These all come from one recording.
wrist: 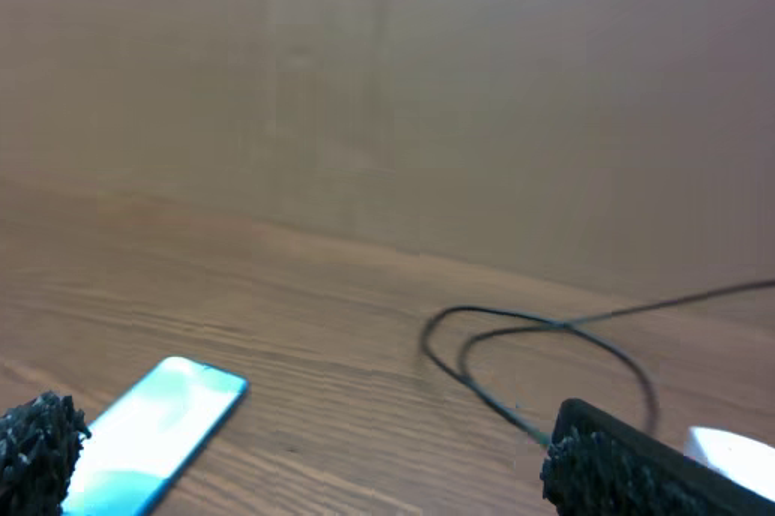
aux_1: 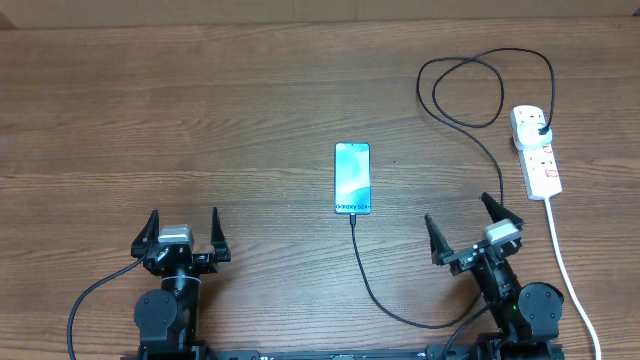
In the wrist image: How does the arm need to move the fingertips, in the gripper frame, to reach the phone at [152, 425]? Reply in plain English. Travel 11.4 centimetres to the left, 17.6 centimetres down and 17.4 centimetres forward.
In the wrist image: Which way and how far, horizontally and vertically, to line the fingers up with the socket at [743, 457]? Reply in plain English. Roughly 28.0 centimetres to the right and 19.0 centimetres down.
